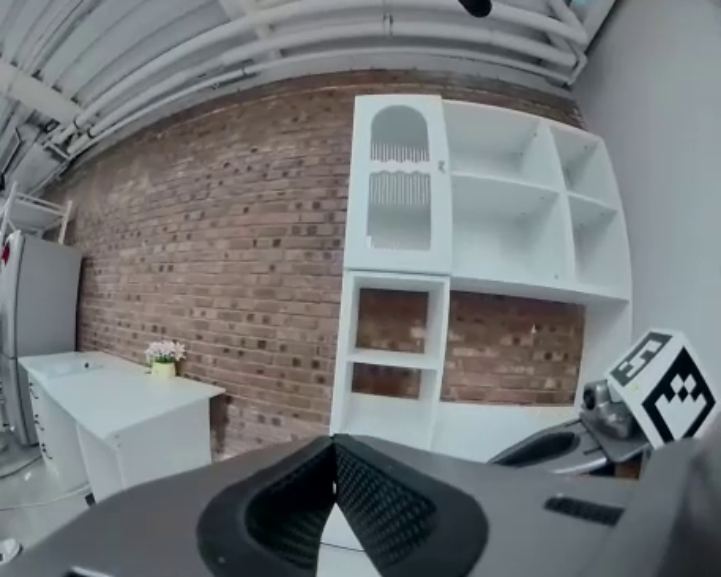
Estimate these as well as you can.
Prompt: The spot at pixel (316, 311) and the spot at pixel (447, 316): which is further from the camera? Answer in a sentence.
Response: The more distant is the spot at pixel (316, 311).

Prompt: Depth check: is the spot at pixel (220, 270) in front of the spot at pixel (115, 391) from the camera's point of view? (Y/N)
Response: N

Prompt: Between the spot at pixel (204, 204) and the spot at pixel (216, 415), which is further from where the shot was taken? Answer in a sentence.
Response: That would be the spot at pixel (204, 204).

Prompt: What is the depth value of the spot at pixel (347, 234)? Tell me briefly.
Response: Depth: 0.663 metres.

